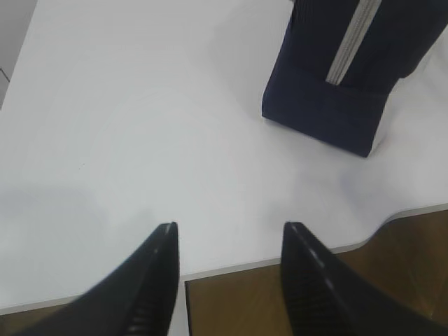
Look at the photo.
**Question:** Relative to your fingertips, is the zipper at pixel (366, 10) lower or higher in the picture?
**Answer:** Higher.

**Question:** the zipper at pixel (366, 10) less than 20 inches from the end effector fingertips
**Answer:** Yes.

